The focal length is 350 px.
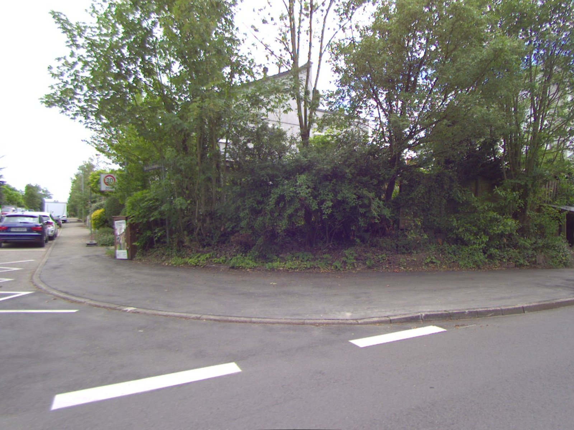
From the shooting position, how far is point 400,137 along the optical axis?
956cm

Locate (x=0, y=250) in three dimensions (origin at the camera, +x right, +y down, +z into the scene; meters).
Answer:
(-10.70, 1.28, 13.63)

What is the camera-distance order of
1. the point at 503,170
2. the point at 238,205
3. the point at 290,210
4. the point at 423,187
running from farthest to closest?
the point at 503,170 > the point at 423,187 > the point at 238,205 > the point at 290,210

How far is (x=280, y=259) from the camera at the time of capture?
9.72 metres

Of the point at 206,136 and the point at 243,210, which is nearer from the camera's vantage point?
the point at 243,210

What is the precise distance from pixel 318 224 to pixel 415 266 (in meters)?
2.99

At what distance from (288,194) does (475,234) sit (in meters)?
6.16

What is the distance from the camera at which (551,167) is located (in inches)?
504

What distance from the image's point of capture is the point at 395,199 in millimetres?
10218

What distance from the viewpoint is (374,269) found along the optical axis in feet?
30.2

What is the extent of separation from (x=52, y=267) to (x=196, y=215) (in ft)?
13.0

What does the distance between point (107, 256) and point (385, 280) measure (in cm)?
921

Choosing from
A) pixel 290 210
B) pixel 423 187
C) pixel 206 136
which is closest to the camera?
pixel 290 210

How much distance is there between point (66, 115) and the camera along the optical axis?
9.53 metres

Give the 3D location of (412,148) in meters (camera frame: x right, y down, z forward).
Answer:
(4.19, -2.12, 11.63)

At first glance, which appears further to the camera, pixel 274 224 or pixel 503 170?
pixel 503 170

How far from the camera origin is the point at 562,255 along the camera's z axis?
38.7 feet

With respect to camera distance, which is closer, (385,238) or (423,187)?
(385,238)

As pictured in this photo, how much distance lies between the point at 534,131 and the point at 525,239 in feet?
10.7

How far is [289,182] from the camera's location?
914cm

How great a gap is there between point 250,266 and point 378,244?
3.92m

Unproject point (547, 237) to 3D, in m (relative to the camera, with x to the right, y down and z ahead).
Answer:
(8.75, 0.73, 11.52)

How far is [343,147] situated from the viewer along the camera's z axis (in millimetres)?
8746
